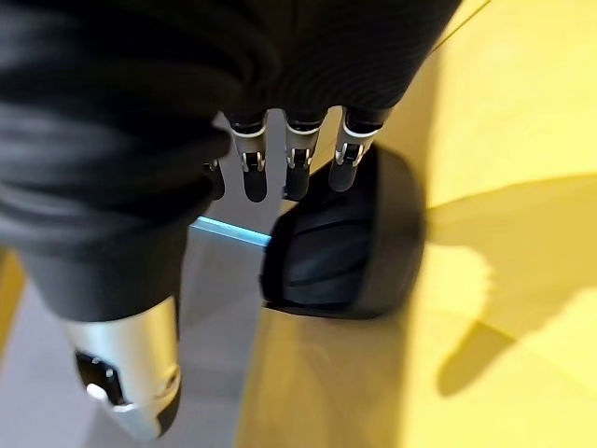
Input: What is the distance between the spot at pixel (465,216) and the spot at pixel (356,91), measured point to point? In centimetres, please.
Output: 21.1 cm
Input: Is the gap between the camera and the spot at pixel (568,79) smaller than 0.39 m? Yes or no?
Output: yes
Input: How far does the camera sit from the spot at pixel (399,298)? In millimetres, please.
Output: 289 mm
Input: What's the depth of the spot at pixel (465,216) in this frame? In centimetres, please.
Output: 24.7 cm
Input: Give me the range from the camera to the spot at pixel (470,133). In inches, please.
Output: 10.2 in
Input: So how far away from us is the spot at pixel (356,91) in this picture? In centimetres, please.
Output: 8.3 cm
